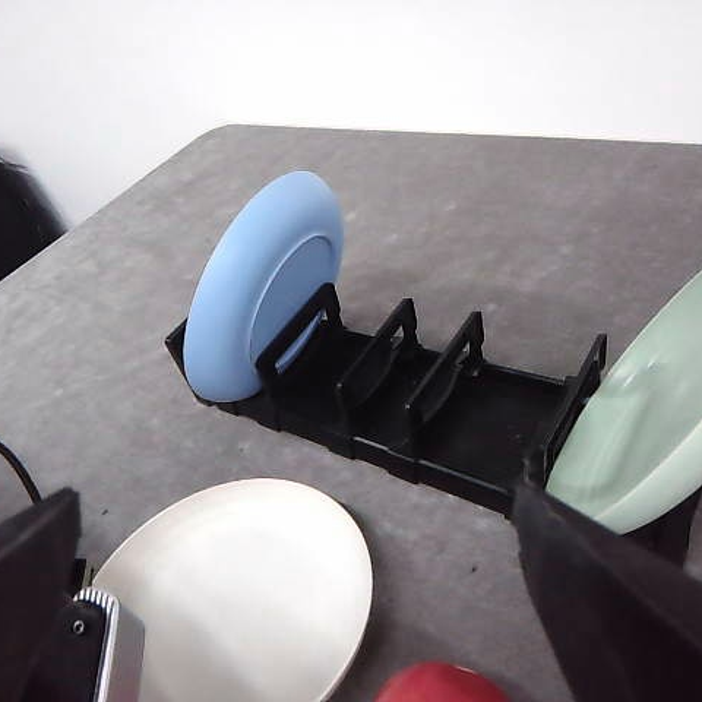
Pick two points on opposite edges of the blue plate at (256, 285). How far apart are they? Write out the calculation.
Physical size ≈ 18.6 cm
Edges: (190, 384), (329, 187)
Size in the image = √((329 − 190)² + (384 − 187)²) = 241 px
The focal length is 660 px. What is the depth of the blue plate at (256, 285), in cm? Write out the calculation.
Depth = focal length × physical size / size in the image = 660 × 18.6 / 241 = 50.9 cm
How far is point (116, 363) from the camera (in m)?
0.70
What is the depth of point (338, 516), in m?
0.46
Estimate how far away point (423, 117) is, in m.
0.87
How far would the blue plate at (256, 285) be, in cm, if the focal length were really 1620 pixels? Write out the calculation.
Depth = focal length × physical size / size in the image = 1620 × 18.6 / 241 = 125.0 cm
